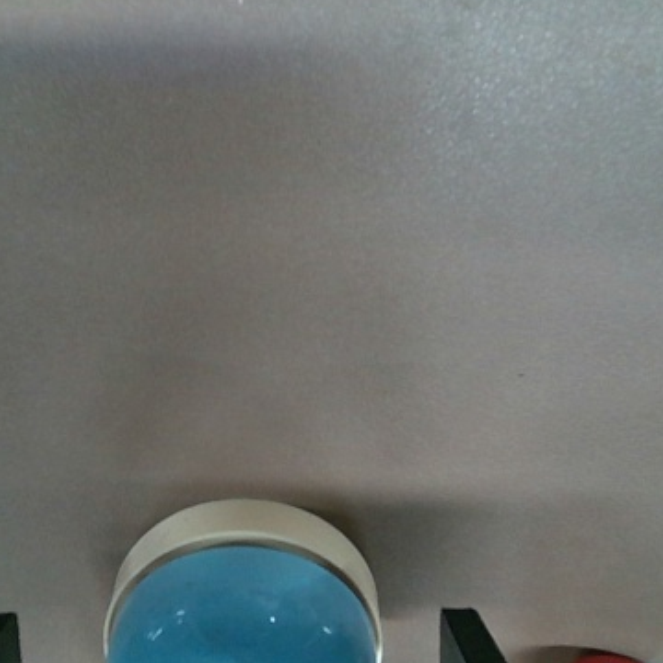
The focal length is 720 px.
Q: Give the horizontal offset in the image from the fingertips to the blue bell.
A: 0.005 meters to the right
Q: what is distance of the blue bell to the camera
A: around 0.134 meters
